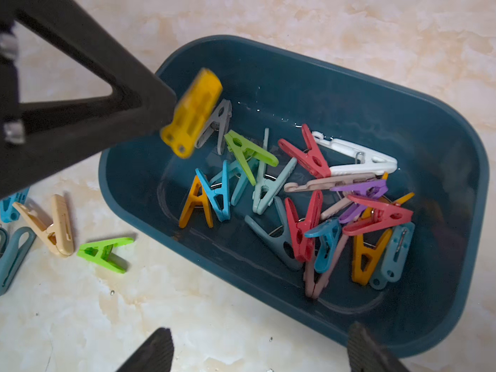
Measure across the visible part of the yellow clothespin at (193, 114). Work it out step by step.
Real size ≈ 5.5 cm
Edges: (172, 148), (217, 77)
Apparent size = √((217 − 172)² + (148 − 77)²) = 84 px
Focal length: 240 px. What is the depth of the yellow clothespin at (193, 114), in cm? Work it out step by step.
Depth = focal length × real size / apparent size = 240 × 5.5 / 84 = 15.7 cm
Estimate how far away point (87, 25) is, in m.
0.080
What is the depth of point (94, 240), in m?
0.222
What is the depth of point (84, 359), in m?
0.190
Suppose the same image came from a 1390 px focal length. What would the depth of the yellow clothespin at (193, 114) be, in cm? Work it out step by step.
Depth = focal length × real size / apparent size = 1390 × 5.5 / 84 = 91.0 cm
